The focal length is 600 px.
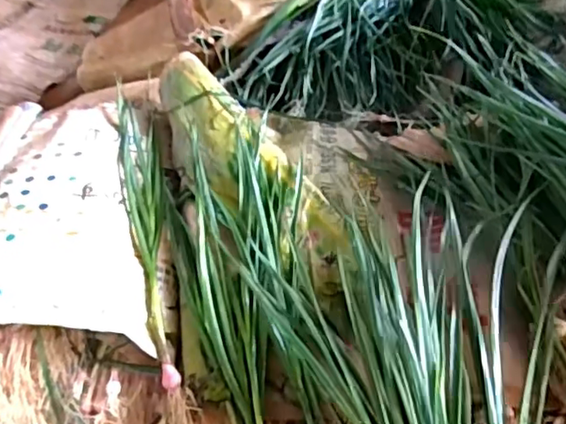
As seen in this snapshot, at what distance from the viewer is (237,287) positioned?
0.618m

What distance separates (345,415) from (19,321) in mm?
310

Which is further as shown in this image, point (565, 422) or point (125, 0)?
point (125, 0)

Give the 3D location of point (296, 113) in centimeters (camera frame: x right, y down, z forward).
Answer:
(2.1, -14.8, 90.1)

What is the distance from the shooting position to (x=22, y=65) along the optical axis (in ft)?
4.246

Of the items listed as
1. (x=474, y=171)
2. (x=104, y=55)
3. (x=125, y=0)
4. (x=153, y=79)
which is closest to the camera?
(x=474, y=171)

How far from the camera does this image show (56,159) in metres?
0.729

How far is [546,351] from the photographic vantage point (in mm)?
508

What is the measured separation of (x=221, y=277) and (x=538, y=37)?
63.1 centimetres

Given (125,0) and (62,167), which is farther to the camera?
(125,0)

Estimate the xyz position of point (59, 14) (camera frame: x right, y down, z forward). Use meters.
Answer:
(-0.546, -0.483, 1.465)

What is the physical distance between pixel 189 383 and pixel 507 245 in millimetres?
330

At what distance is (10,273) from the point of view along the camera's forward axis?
0.586 m

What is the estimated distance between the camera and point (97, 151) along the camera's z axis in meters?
0.755

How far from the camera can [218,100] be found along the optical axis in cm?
79.2

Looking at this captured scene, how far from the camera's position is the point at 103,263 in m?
0.632

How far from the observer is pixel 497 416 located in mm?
441

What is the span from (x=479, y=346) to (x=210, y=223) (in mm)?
311

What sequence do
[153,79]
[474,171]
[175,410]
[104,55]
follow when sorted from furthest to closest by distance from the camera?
[104,55]
[153,79]
[474,171]
[175,410]

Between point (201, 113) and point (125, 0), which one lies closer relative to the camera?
point (201, 113)

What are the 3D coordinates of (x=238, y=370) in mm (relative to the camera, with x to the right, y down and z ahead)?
(-42, 153, 578)

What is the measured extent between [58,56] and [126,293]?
958mm

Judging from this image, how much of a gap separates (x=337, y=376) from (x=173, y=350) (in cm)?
20.4
